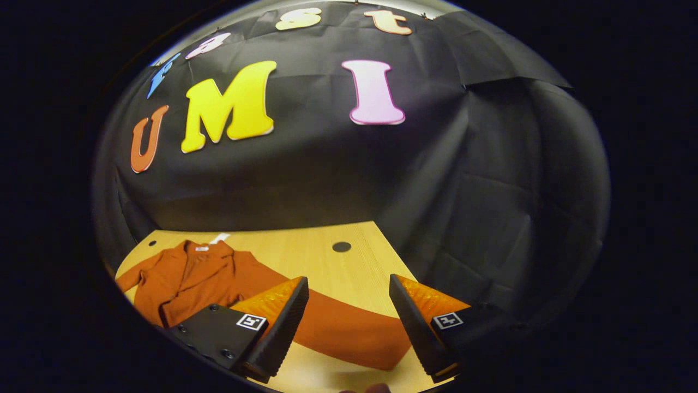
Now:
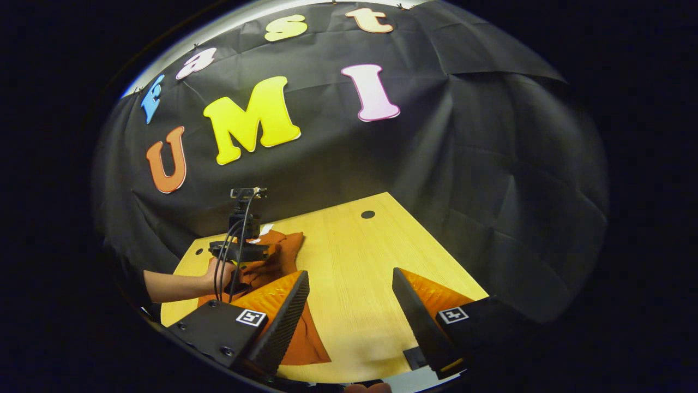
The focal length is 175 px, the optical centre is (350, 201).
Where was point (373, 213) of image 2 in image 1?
[349, 245]
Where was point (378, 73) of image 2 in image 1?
[385, 72]
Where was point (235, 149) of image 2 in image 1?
[200, 137]
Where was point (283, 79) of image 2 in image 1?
[272, 65]
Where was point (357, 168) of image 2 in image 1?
[337, 184]
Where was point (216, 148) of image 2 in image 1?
[184, 133]
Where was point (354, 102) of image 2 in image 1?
[348, 98]
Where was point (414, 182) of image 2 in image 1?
[409, 213]
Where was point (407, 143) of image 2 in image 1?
[407, 161]
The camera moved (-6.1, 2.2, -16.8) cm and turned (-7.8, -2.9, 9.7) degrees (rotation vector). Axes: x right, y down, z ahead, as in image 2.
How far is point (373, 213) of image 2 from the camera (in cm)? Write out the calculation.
Same point in image 1: (349, 245)
Lens distortion: too large to triangulate
Depth ~ 67.5 cm
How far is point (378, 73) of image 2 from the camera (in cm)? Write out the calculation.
Same point in image 1: (385, 72)
Lens distortion: too large to triangulate
Depth ~ 52.3 cm
